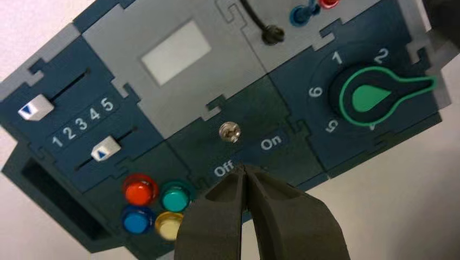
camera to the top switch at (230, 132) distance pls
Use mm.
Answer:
196 millimetres.
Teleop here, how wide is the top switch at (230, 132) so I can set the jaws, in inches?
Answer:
0.7 inches.
